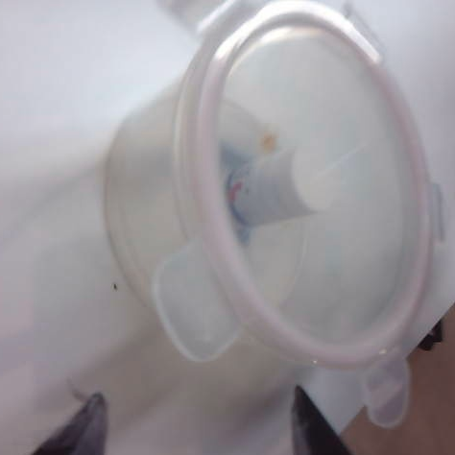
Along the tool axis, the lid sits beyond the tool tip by 199 mm.
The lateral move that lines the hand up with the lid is 52 mm right.
